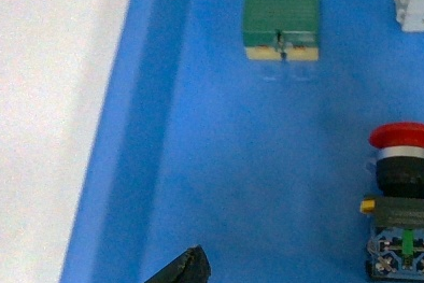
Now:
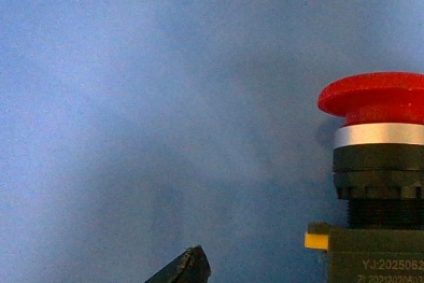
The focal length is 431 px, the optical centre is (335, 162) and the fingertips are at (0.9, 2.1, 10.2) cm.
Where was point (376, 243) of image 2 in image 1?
[398, 203]
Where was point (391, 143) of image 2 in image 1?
[407, 156]
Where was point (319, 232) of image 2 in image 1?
[369, 199]
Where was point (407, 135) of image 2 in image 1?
[415, 152]
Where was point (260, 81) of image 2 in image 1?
[331, 126]
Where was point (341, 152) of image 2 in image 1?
[381, 161]
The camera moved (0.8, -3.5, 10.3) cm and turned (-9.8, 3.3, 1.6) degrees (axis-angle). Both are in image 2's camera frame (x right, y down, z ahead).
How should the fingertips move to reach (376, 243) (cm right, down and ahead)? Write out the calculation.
In image 1: (398, 203)
Lens distortion: small
With the camera's turn undone = (398, 203) rotated by (9.8, -3.3, -1.6) degrees = (373, 128)
Shift in y = 128 - 243 = -115 px
Pixels from centre = 128 - 162 = -34 px
Depth = (focal length * move down - pixels from centre * move ahead) / shift = (431 * (-3.5) - (-34) * 10.3) / (-115) = (-1508.5 - (-350.2)) / (-115) = -1158.3 / (-115) = 10.1 cm
Right of the camera = (x - centre x) * depth / focal length = (376 - 335) * 10.1 / 431 = 1.0 cm
Down from the camera = (y - centre y) * depth / focal length = (243 - 162) * 10.1 / 431 = 1.9 cm
Offset = (right, down, depth) - fingertips = (1.0, 1.9, 10.1) - (0.9, 2.1, 10.2) = (0.1, -0.2, -0.1) cm
Between the fingers? yes
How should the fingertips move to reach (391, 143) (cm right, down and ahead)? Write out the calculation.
In image 1: (407, 156)
Lens distortion: small
With the camera's turn undone = (407, 156) rotated by (9.8, -3.3, -1.6) degrees = (381, 80)
Shift in y = 80 - 143 = -63 px
Pixels from centre = 80 - 162 = -82 px
Depth = (focal length * move down - pixels from centre * move ahead) / shift = (431 * (-3.5) - (-82) * 10.3) / (-63) = (-1508.5 - (-844.6)) / (-63) = -663.9 / (-63) = 10.5 cm
Right of the camera = (x - centre x) * depth / focal length = (391 - 335) * 10.5 / 431 = 1.4 cm
Down from the camera = (y - centre y) * depth / focal length = (143 - 162) * 10.5 / 431 = -0.5 cm
Offset = (right, down, depth) - fingertips = (1.4, -0.5, 10.5) - (0.9, 2.1, 10.2) = (0.5, -2.6, 0.3) cm
Between the fingers? no
